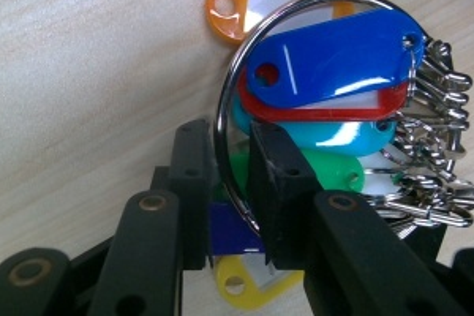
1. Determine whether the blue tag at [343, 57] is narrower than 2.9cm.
Yes.
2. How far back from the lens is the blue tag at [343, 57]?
83mm.
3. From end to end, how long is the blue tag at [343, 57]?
44mm.
